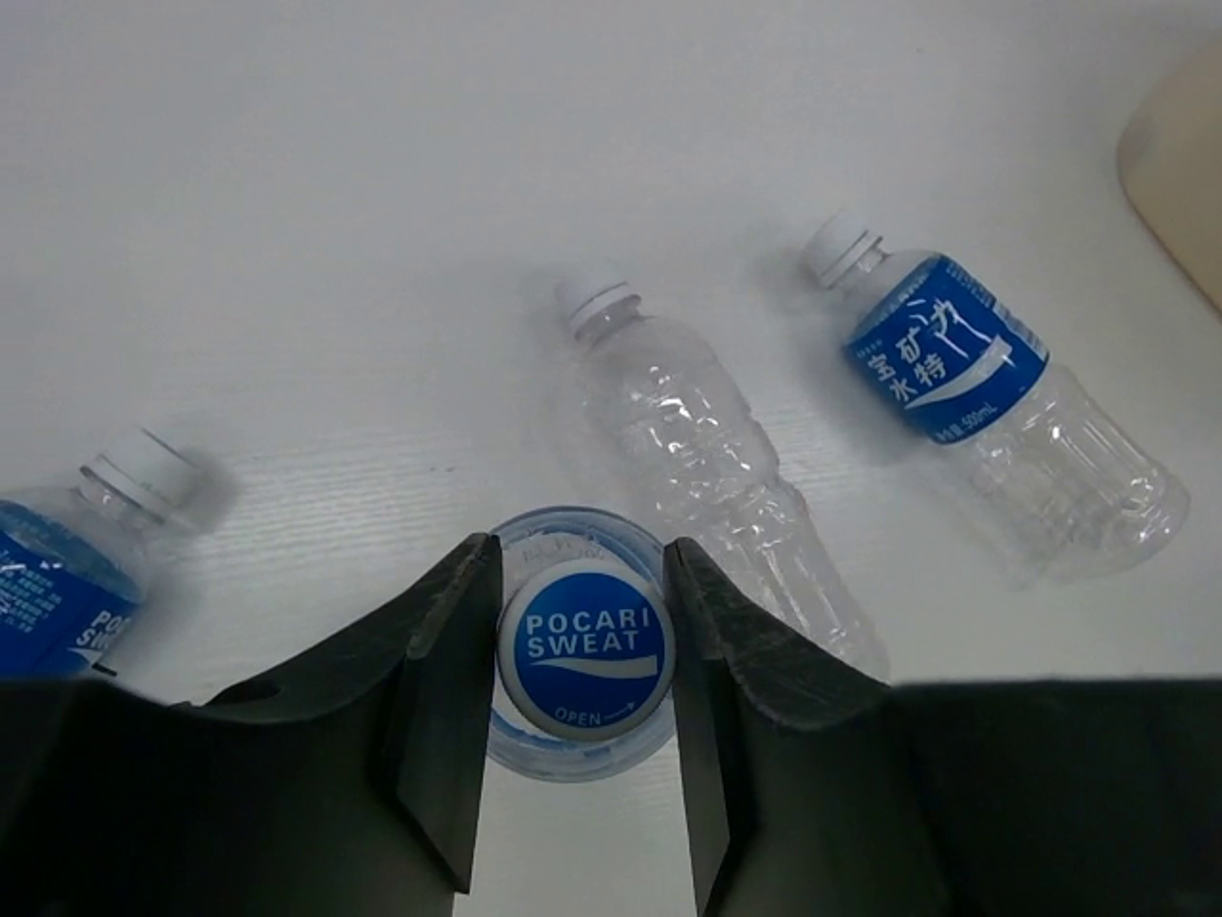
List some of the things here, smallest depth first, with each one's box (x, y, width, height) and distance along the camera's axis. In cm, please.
clear plastic bottle: [0, 428, 199, 250]; 23.4 cm
clear plastic bottle: [558, 266, 330, 412]; 34.0 cm
clear plastic bottle: [806, 214, 384, 365]; 35.1 cm
beige object: [1119, 36, 103, 272]; 39.9 cm

